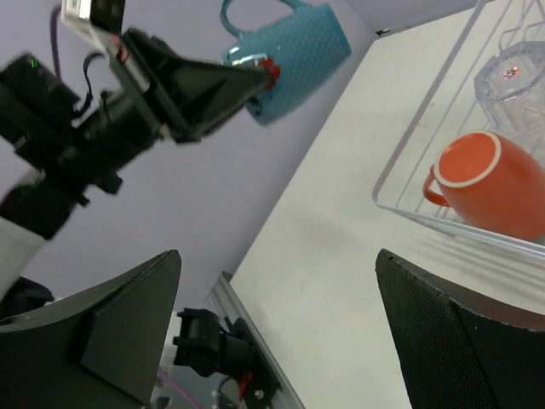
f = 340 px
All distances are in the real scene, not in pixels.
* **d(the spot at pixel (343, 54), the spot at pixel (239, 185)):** 0.553 meters
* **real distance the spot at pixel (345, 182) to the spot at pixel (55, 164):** 0.464 meters
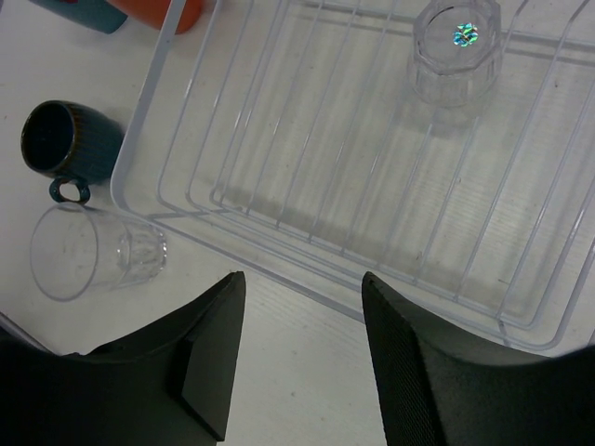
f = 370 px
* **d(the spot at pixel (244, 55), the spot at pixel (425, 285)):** 0.272 meters
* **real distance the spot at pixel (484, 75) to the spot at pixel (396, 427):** 0.204 meters
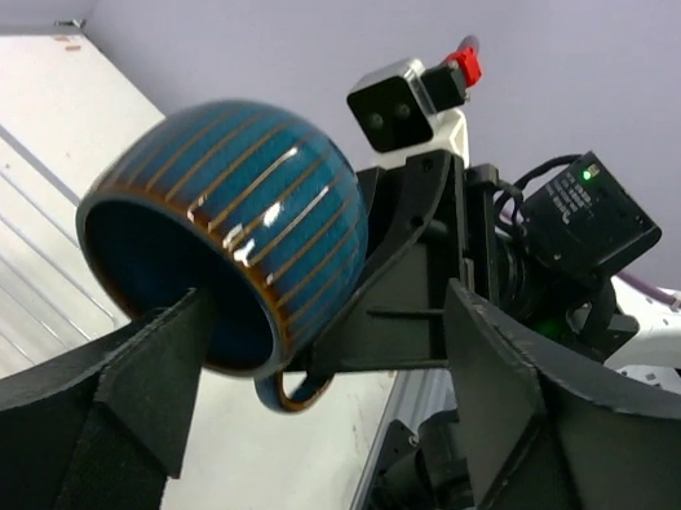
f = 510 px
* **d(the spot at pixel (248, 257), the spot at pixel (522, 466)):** 0.075 meters
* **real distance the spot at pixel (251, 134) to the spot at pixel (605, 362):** 0.331 meters
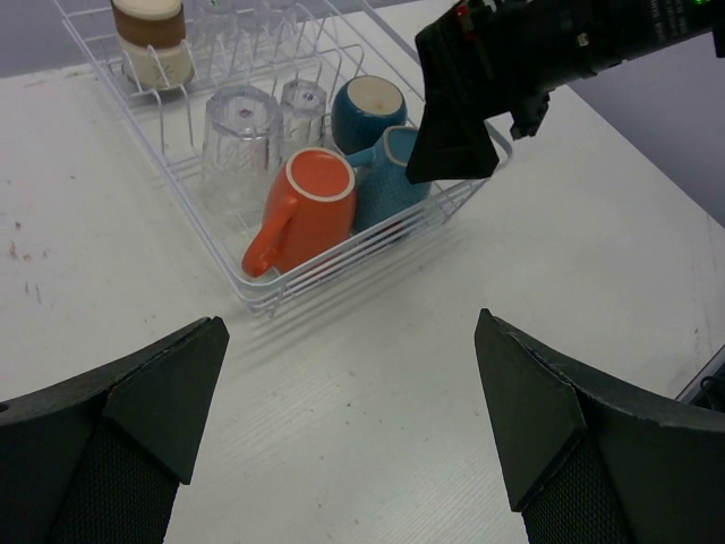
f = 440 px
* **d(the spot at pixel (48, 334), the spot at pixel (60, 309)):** 0.023 meters
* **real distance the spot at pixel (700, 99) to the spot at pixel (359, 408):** 0.668 meters
